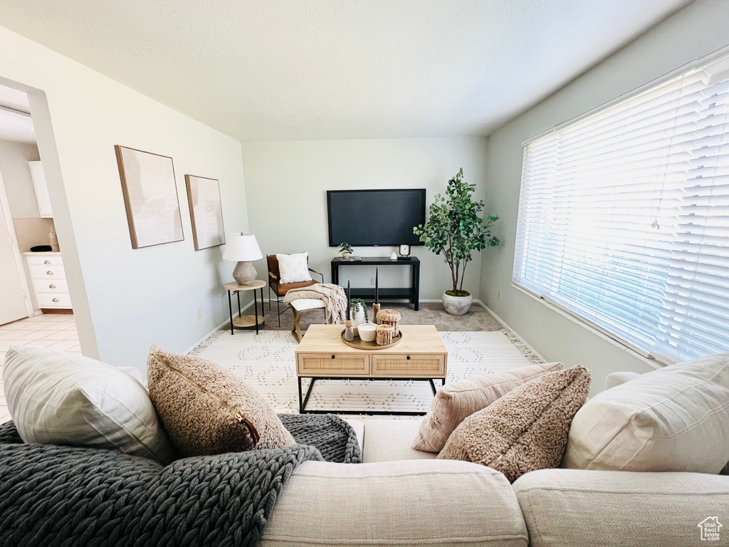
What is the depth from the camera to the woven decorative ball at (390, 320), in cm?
206.8
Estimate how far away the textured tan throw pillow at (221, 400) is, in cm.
76.1
